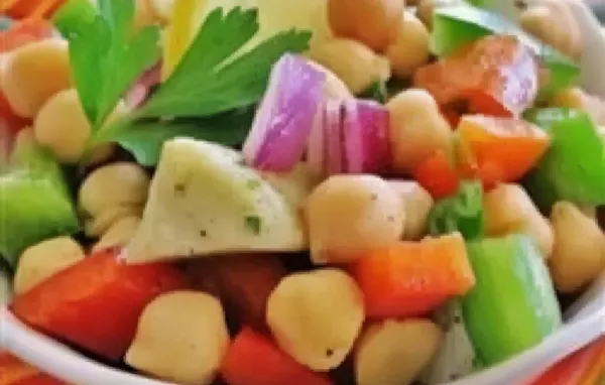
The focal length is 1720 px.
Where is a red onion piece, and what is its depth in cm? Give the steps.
Pixel: (284, 116)
Edges: (265, 169), (305, 59)
Size in pixels = √((305 - 265)² + (169 - 59)²) = 117 px
Actual size ≈ 1.4 cm
Distance = focal length × actual size / size in pixels = 1720 × 1.4 / 117 = 20.6 cm
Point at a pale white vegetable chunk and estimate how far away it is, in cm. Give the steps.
Pixel: (212, 208)
Edges: (147, 202), (300, 216)
Size in pixels = √((300 - 147)² + (216 - 202)²) = 154 px
Actual size ≈ 1.8 cm
Distance = focal length × actual size / size in pixels = 1720 × 1.8 / 154 = 20.1 cm
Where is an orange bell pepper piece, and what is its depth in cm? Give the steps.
Pixel: (96, 301)
Edges: (19, 317), (185, 279)
Size in pixels = √((185 - 19)² + (317 - 279)²) = 170 px
Actual size ≈ 2.0 cm
Distance = focal length × actual size / size in pixels = 1720 × 2.0 / 170 = 20.2 cm
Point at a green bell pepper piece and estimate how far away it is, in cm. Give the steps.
Pixel: (492, 23)
Edges: (434, 15), (579, 74)
Size in pixels = √((579 - 434)² + (74 - 15)²) = 157 px
Actual size ≈ 2.1 cm
Distance = focal length × actual size / size in pixels = 1720 × 2.1 / 157 = 23.0 cm
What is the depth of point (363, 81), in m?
0.225
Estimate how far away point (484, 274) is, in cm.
20.1
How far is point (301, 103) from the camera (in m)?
0.211
